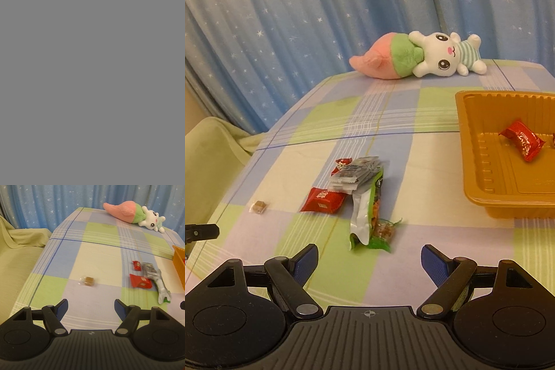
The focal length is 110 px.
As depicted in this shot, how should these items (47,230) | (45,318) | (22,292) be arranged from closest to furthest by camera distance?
(45,318) < (22,292) < (47,230)

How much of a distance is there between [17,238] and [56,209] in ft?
1.590

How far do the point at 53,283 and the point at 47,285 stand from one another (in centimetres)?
2.0

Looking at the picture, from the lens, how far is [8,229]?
0.775 m

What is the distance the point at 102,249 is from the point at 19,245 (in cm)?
94.3

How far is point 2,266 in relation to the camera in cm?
71.4

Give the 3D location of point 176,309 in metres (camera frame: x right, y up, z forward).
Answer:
(0.266, -0.101, 0.246)

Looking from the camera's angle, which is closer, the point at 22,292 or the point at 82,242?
the point at 22,292

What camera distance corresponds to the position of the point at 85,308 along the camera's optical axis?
9.57 inches

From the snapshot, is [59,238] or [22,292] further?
[59,238]

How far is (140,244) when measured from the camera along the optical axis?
41.4 cm

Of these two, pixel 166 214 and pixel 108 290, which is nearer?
pixel 108 290

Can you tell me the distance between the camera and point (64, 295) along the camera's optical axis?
0.846 feet

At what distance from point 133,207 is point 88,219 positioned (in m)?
0.254

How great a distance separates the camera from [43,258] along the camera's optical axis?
324mm

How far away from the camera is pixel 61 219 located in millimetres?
802

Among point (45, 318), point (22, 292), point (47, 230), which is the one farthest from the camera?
point (47, 230)

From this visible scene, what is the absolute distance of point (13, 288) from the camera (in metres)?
0.612

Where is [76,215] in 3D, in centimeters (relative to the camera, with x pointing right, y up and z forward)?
(-9.5, 36.9, 54.7)

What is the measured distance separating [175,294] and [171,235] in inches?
19.69

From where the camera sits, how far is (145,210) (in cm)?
45.6

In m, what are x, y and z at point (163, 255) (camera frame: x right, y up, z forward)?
(0.314, 0.096, 0.389)

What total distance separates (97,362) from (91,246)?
369 mm
